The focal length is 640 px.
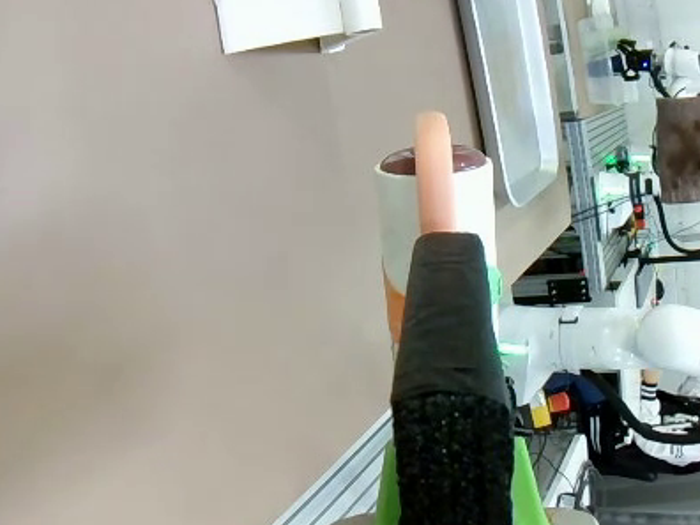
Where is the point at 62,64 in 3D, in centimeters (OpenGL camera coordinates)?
(-16.2, 11.0, -32.4)

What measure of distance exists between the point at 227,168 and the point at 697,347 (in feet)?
2.61

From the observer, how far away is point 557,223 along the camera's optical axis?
1.10 meters

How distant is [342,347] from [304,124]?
0.19 metres

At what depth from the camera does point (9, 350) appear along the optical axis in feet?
0.97

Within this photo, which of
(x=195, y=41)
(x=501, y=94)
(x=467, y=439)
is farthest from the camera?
(x=501, y=94)

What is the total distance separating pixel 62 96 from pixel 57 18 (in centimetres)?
4.5

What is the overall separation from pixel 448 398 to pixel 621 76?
221.5cm

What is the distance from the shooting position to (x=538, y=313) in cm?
107.9

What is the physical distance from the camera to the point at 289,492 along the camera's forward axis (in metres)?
0.47

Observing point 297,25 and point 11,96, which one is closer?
point 11,96

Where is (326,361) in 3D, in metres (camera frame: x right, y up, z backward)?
(-0.020, -0.080, -0.519)

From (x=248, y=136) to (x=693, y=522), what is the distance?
3.83 metres

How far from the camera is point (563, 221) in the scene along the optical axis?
1.13 metres

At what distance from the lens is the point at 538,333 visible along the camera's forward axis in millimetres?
1064

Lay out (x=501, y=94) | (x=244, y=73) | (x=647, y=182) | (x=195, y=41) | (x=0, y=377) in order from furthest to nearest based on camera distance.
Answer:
(x=647, y=182), (x=501, y=94), (x=244, y=73), (x=195, y=41), (x=0, y=377)

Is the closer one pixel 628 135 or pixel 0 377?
pixel 0 377

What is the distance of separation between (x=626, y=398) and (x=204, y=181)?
2124 mm

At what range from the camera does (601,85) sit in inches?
82.11

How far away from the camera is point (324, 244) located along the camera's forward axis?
52.5 cm

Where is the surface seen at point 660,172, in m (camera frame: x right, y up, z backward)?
(0.460, 0.137, -0.874)

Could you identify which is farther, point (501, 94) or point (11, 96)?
point (501, 94)

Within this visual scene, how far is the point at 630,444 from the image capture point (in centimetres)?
241.6
